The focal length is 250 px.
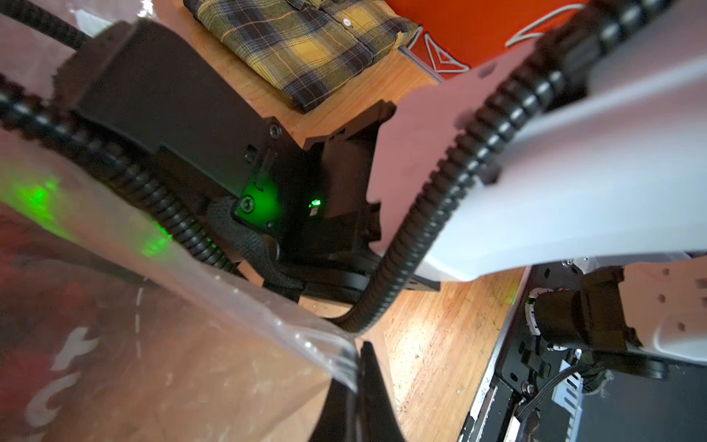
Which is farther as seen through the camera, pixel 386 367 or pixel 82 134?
pixel 386 367

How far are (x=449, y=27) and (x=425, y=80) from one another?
0.114 metres

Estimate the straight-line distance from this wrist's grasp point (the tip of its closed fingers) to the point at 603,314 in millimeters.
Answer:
306

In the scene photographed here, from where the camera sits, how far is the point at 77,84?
0.221ft

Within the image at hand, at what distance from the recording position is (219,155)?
3.40 inches

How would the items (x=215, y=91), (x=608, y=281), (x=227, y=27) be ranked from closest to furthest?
(x=215, y=91)
(x=608, y=281)
(x=227, y=27)

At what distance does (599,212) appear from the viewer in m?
0.053

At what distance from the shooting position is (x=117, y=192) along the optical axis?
7.8 cm

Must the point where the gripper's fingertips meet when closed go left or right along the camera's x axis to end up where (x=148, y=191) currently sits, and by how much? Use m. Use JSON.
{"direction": "left", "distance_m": 0.066}

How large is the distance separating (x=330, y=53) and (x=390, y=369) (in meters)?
0.407

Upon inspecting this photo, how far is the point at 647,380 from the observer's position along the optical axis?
34.3 centimetres

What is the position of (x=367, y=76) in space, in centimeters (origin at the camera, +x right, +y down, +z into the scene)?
(1.7, -21.4, 40.9)

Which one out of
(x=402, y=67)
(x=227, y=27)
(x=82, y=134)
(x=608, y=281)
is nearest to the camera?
(x=82, y=134)

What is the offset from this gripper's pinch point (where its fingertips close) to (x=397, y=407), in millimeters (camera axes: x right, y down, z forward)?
(43, 143, 169)

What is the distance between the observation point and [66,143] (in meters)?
0.065

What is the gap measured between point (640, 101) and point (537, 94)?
1.6cm

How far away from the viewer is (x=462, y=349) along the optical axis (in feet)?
0.984

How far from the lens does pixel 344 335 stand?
3.62 inches

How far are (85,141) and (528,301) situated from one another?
1.399 feet

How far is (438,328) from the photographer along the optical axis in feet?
0.990

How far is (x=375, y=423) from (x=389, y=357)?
0.797 feet

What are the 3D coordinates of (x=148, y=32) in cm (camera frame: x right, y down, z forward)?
(-6.3, -5.1, 7.4)

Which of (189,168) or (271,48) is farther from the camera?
(271,48)

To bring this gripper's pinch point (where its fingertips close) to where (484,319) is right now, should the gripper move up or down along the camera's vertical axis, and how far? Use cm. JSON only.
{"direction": "down", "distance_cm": 7.6}

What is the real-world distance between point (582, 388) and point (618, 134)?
0.429m

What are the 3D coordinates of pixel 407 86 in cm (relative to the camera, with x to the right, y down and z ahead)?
(8.6, -20.5, 42.3)
